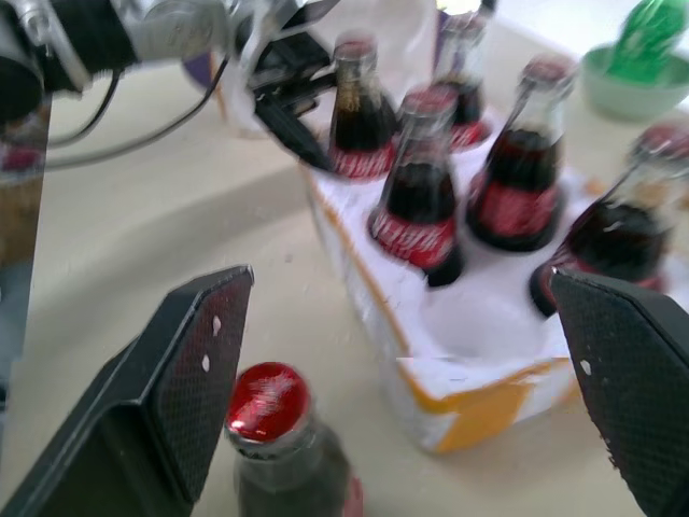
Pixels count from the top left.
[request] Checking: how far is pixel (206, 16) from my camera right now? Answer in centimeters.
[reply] 30.3
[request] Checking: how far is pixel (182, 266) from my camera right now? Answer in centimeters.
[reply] 40.3
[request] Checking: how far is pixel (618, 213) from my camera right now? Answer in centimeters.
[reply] 20.8
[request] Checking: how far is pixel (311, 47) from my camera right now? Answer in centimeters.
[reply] 31.0
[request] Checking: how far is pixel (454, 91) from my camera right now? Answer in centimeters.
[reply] 33.1
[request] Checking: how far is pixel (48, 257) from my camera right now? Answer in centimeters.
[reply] 42.8
